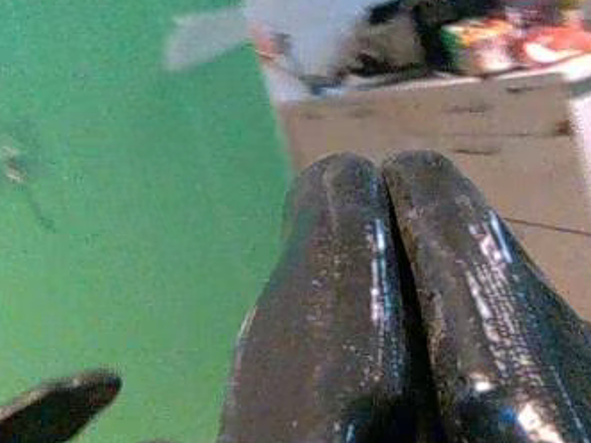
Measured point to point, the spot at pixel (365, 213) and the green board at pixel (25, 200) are 60.5cm apart.
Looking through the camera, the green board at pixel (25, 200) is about 62.7cm away.
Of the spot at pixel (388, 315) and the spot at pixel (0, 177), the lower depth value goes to the spot at pixel (388, 315).
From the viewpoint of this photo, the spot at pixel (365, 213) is 7.0cm away.
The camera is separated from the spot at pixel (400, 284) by 7.1cm.
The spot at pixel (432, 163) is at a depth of 8.7cm.
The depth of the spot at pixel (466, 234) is 7.4cm.
